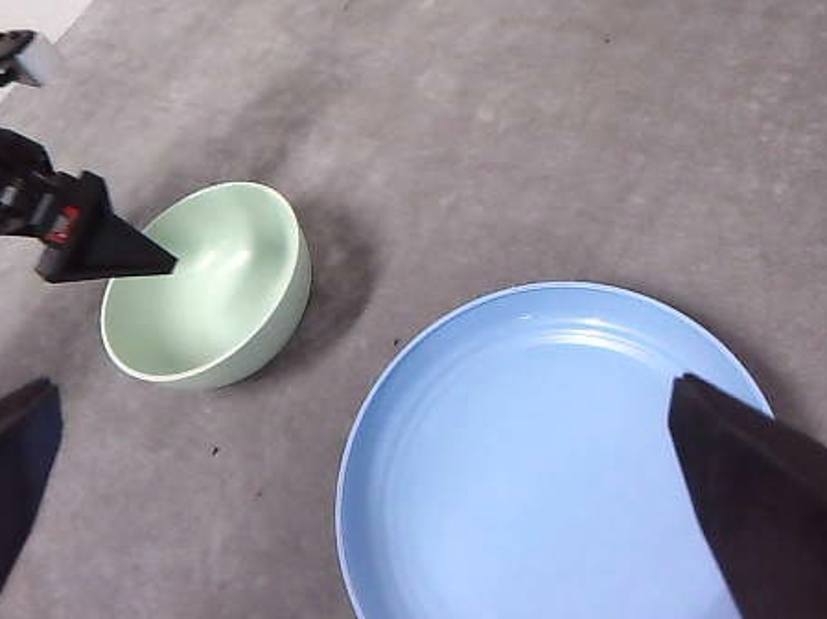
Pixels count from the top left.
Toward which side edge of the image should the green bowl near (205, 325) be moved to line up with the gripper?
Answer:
Right
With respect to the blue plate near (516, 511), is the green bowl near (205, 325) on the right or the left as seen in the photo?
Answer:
Left
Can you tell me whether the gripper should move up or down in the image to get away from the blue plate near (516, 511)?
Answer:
Up
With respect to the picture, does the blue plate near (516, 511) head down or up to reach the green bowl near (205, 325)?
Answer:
Up
